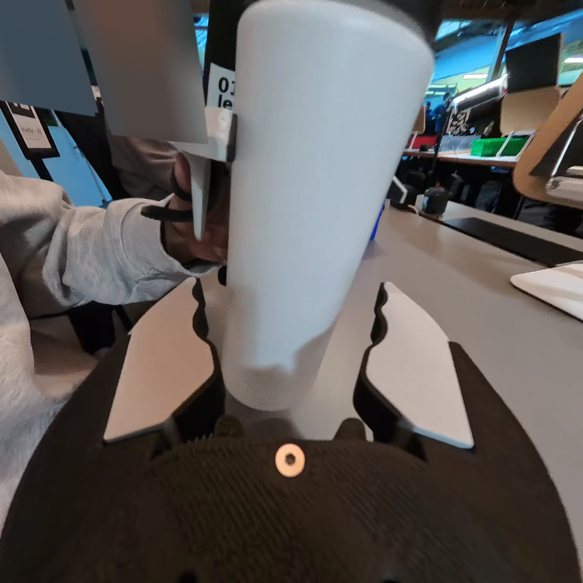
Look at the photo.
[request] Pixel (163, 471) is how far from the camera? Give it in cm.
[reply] 4.8 cm
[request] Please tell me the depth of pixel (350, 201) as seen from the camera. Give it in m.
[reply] 0.092 m
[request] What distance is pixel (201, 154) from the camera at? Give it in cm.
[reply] 8.7 cm
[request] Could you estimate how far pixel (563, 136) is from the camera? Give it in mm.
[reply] 290 mm
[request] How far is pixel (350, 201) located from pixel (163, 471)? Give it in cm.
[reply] 9.5 cm
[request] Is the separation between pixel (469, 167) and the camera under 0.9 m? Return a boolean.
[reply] false
